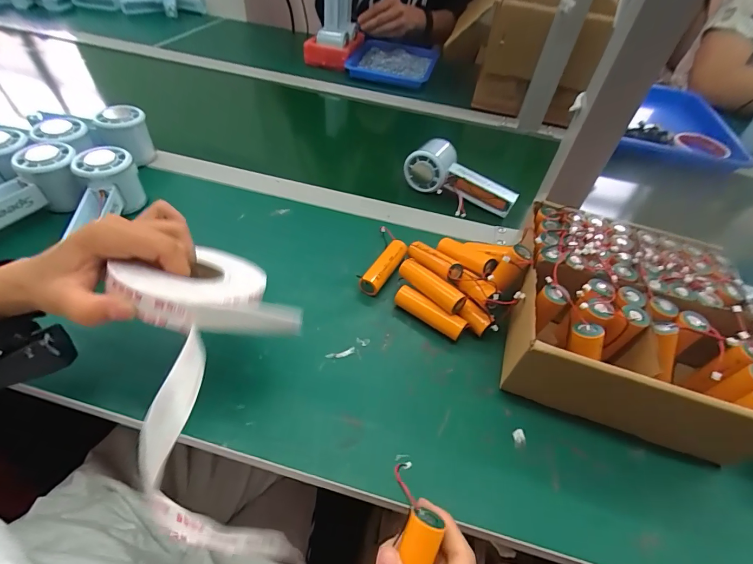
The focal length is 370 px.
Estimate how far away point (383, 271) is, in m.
0.388
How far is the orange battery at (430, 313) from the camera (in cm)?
36.3
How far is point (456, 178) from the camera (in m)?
0.477
